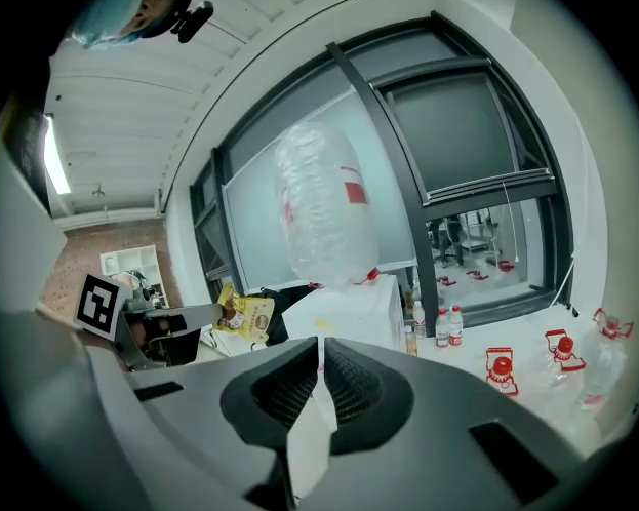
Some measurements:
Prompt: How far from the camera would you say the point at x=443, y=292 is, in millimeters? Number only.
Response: 1062

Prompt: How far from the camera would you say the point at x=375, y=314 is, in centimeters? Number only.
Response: 30.9

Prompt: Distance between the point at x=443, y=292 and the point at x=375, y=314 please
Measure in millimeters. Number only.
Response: 1198

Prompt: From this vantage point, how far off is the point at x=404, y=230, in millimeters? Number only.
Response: 851

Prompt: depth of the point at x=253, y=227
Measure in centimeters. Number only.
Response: 154.4

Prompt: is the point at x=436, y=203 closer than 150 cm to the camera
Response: Yes

